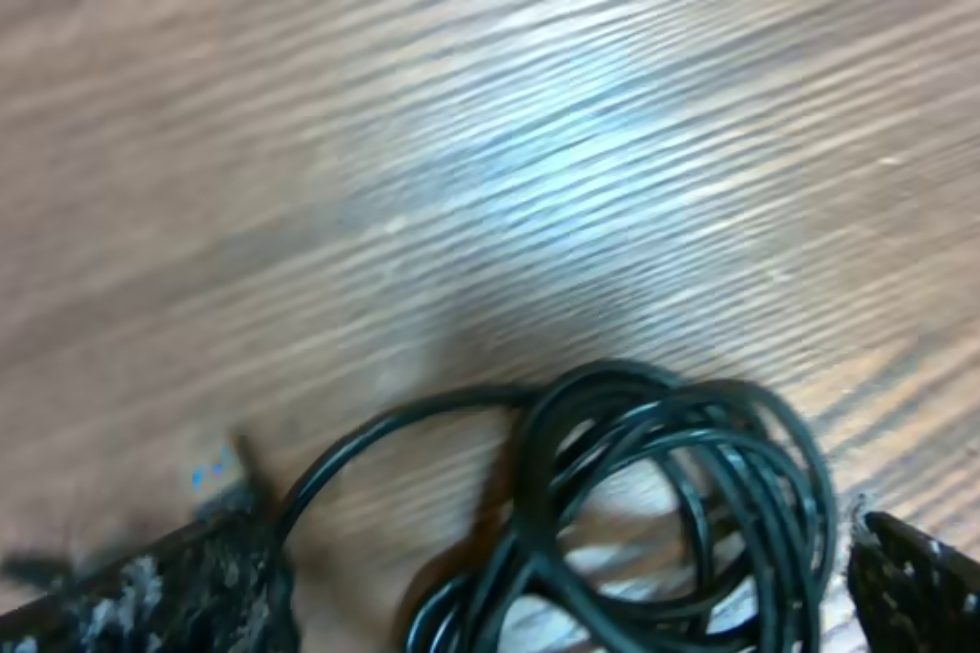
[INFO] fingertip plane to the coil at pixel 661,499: 4.7 centimetres.
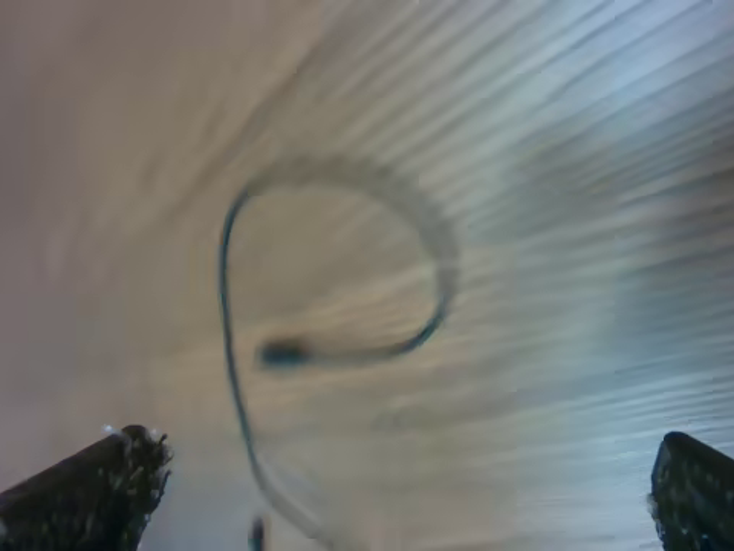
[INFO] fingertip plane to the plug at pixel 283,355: 19.4 centimetres.
